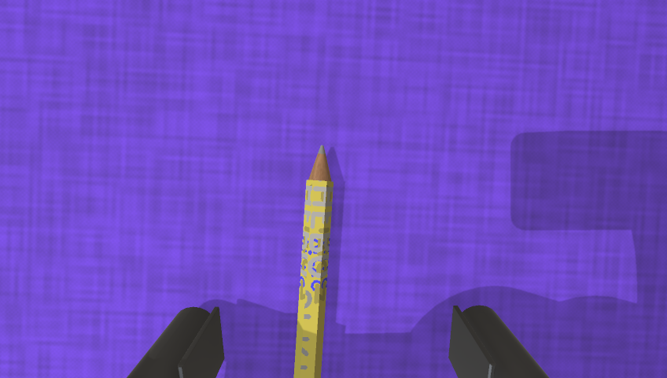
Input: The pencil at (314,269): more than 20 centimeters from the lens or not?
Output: No.
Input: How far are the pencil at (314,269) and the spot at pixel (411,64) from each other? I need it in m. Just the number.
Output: 0.076
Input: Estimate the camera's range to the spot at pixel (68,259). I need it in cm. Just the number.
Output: 10.3
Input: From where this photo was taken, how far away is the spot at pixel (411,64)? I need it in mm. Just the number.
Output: 104
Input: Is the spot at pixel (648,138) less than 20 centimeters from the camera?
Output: Yes.
